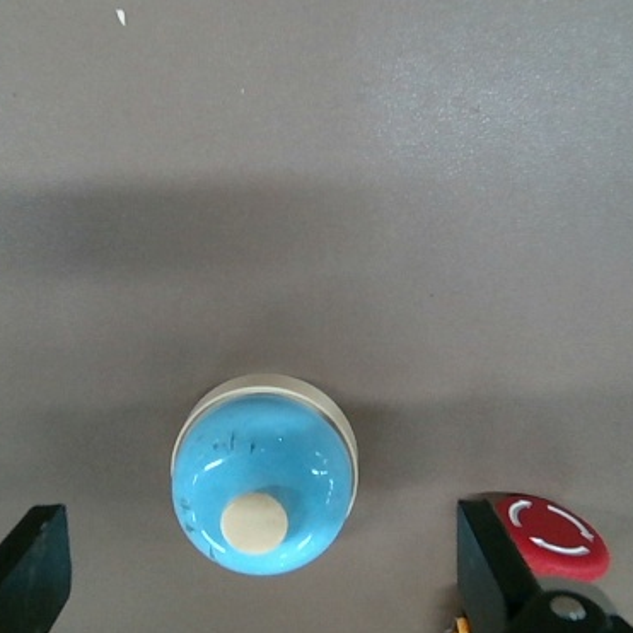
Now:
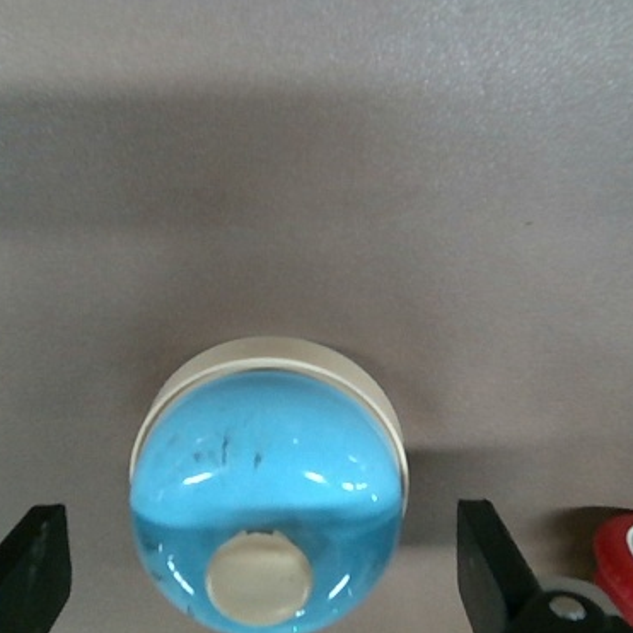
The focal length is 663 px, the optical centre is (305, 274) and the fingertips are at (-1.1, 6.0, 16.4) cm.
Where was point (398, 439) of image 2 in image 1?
[350, 443]
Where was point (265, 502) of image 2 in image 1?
[259, 475]
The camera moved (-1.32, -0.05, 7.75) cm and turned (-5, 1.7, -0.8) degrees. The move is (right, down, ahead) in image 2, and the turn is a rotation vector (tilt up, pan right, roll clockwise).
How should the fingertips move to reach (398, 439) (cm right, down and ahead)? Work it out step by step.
Same point in image 1: (350, 443)
Lens distortion: small
Corrected for the turn = (350, 443) rotated by (5, -1.7, 0.8) degrees = (328, 383)
Shift in x = 328 − 398 = -70 px
Pixels from centre = 328 − 305 = 23 px
Depth = (focal length × move right − pixels from centre × move ahead) / shift = (663 × (-1.32) − 23 × 7.75) / (-70) = (-875.16 − 178.25) / (-70) = -1053.41 / (-70) = 15.0 cm
Right of the camera = (x − centre x) × depth / focal length = (398 − 305) × 15.0 / 663 = 2.1 cm
Down from the camera = (y − centre y) × depth / focal length = (439 − 274) × 15.0 / 663 = 3.7 cm
Offset = (right, down, depth) − fingertips = (2.1, 3.7, 15.0) − (-1.1, 6.0, 16.4) = (3.2, -2.3, -1.4) cm
Would closing now pinch that exact spot? no
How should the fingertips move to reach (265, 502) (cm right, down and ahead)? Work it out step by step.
Same point in image 1: (259, 475)
Lens distortion: small
Corrected for the turn = (259, 475) rotated by (5, -1.7, 0.8) degrees = (238, 413)
Shift in y = 413 − 502 = -89 px
Pixels from centre = 413 − 274 = 139 px
Depth = (focal length × move down − pixels from centre × move ahead) / shift = (663 × (-0.05) − 139 × 7.75) / (-89) = (-33.15 − 1077.25) / (-89) = -1110.4 / (-89) = 12.5 cm
Right of the camera = (x − centre x) × depth / focal length = (265 − 305) × 12.5 / 663 = -0.8 cm
Down from the camera = (y − centre y) × depth / focal length = (502 − 274) × 12.5 / 663 = 4.3 cm
Offset = (right, down, depth) − fingertips = (-0.8, 4.3, 12.5) − (-1.1, 6.0, 16.4) = (0.3, -1.7, -3.9) cm
Would closing now pinch that exact spot? no
